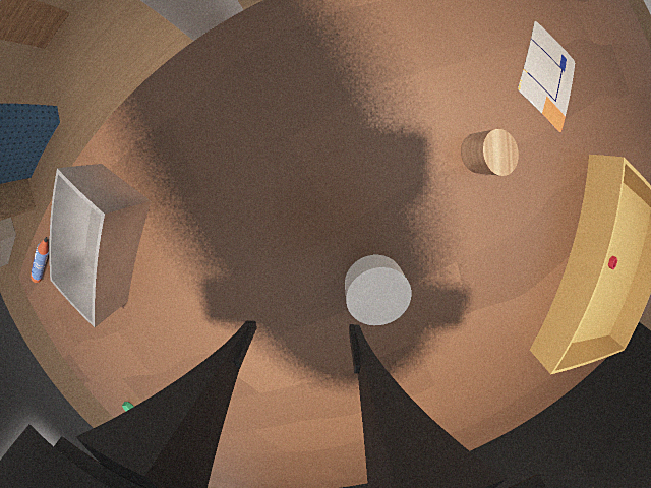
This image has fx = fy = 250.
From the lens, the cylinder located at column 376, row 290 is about 0.141 meters away.
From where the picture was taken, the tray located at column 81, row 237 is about 0.151 meters away.
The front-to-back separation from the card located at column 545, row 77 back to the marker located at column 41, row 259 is 0.046 meters.
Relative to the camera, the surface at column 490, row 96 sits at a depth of 0.123 meters.
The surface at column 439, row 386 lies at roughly 0.193 meters from the camera.
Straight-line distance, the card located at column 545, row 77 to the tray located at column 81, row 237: 0.407 meters.
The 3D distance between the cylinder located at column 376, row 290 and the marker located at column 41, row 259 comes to 0.356 meters.
